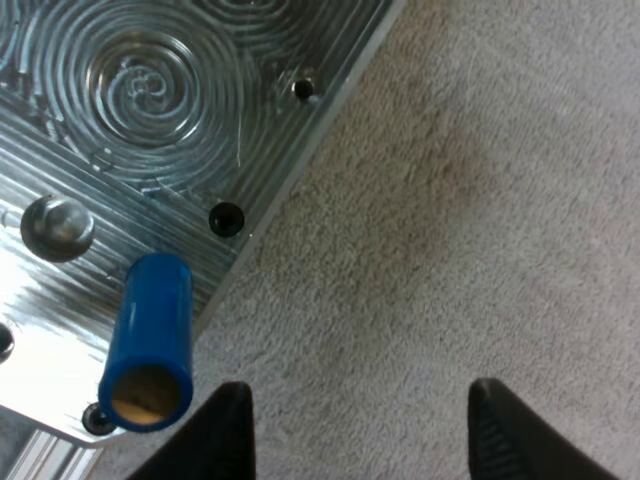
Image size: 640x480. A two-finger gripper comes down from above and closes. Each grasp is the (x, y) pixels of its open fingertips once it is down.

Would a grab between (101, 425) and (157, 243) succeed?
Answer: Yes

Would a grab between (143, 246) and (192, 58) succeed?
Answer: No

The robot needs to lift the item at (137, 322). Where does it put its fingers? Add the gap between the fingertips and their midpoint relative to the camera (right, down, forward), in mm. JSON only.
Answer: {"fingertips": [[65, 299], [227, 347]], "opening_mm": 40, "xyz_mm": [-43, 18, 150]}

